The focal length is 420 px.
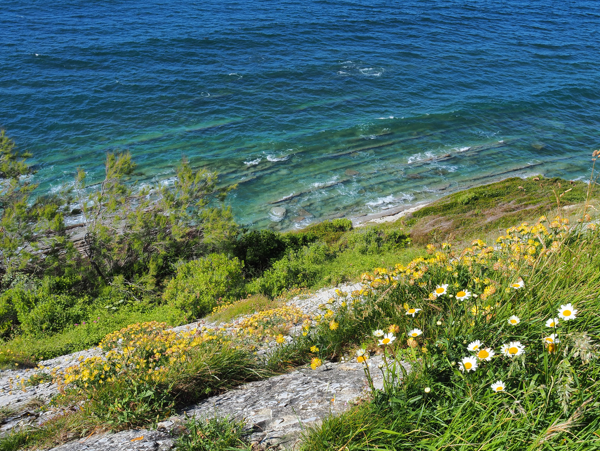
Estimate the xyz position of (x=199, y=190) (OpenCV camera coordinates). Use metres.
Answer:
(-3.88, -1.34, 16.11)

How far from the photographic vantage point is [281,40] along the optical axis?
1711 inches

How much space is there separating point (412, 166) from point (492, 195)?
6307 millimetres

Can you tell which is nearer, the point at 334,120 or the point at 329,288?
the point at 329,288

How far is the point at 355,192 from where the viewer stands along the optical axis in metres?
24.5

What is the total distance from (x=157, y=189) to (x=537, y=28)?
53.6 m

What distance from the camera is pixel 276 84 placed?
3561cm

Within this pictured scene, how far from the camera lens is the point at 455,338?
3.50 metres

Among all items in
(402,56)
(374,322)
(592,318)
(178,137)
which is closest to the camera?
(592,318)

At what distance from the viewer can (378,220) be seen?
21.8 metres

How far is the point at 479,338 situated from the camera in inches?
140

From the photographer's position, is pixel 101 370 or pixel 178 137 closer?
pixel 101 370

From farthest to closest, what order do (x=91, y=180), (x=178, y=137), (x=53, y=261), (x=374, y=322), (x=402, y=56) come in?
1. (x=402, y=56)
2. (x=178, y=137)
3. (x=91, y=180)
4. (x=53, y=261)
5. (x=374, y=322)

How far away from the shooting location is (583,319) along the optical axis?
337 centimetres

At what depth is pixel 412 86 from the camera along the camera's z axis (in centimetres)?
3647

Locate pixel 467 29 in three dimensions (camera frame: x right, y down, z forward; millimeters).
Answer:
(20184, -23471, 50074)

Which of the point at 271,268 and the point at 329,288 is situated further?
the point at 271,268

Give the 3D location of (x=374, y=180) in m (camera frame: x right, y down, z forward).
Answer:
(4.58, -2.75, 25.50)

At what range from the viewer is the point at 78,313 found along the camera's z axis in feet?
41.8

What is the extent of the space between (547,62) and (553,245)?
157ft

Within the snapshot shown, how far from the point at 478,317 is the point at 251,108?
1207 inches

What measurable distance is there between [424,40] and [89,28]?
35.4m

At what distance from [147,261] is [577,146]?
29853 mm
